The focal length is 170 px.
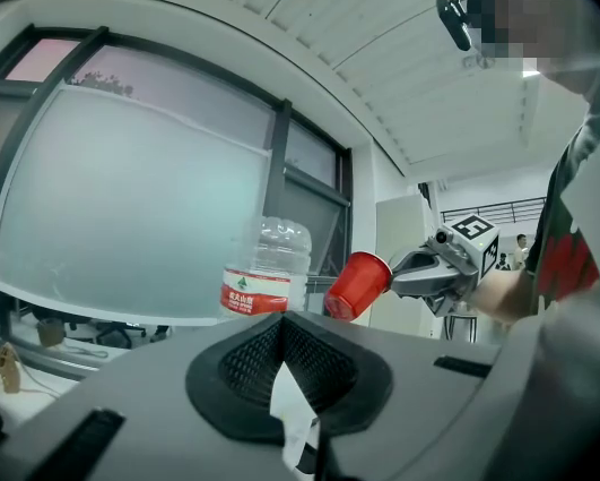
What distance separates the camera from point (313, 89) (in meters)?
1.142

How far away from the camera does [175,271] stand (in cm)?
78.8

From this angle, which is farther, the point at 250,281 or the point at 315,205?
the point at 315,205

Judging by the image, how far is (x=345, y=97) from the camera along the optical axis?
1332mm

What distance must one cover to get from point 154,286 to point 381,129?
2.638 m

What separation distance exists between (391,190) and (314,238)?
1.264 m

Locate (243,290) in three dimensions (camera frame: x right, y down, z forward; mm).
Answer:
(-132, 120, 385)

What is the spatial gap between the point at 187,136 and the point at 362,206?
1.630 meters

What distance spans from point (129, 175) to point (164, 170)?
0.200m

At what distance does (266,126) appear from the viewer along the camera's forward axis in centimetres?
121.5

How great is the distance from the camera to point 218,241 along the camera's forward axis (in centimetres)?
96.2

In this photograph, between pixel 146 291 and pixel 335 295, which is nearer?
pixel 335 295

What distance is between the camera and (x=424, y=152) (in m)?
2.087

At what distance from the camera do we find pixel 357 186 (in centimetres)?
178.0

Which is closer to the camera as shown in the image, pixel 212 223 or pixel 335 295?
pixel 335 295

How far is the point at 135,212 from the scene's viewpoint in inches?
25.17

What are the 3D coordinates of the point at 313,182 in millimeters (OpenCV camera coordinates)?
(120, -486, 1398)
